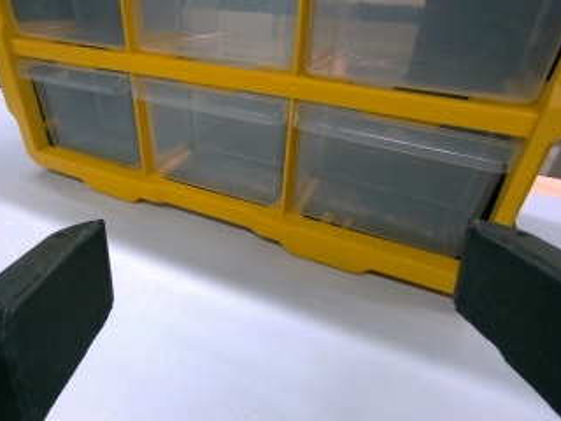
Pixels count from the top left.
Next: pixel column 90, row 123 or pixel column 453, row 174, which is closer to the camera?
pixel column 453, row 174
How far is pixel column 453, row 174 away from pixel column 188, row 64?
17 cm
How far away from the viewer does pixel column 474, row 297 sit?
9 cm
